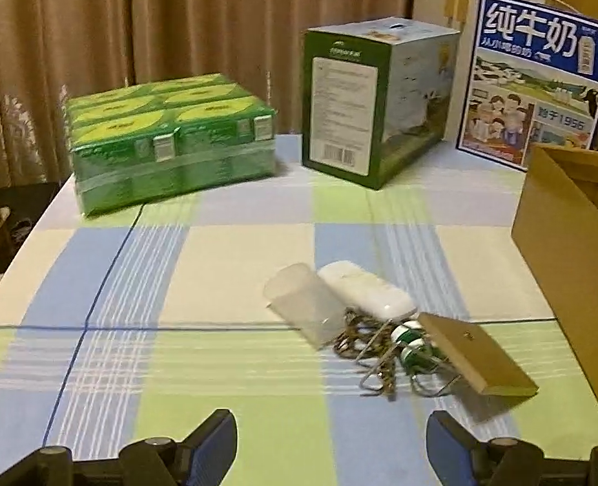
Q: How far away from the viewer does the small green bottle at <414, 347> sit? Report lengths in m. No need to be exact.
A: Around 0.37 m.
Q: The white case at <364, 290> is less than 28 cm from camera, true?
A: Nope.
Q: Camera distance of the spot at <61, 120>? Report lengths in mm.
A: Around 1516 mm.
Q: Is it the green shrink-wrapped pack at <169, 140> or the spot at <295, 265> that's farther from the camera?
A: The green shrink-wrapped pack at <169, 140>.
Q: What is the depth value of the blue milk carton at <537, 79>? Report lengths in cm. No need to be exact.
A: Around 65 cm.
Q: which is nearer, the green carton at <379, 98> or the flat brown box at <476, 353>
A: The flat brown box.
